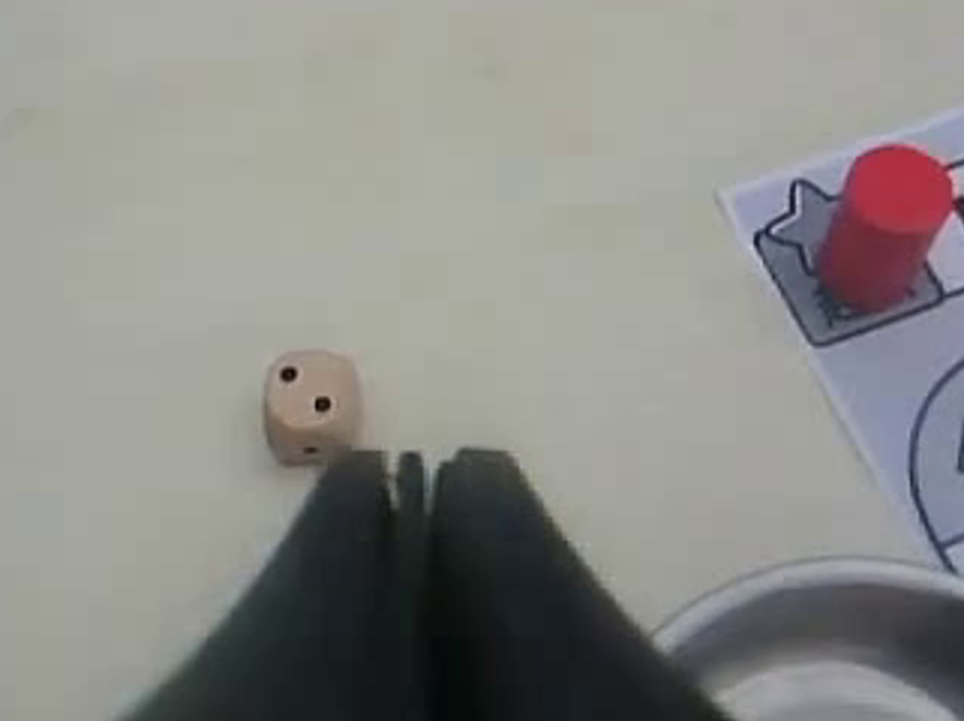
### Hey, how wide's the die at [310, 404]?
0.032 metres

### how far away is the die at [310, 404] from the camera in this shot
0.476 metres

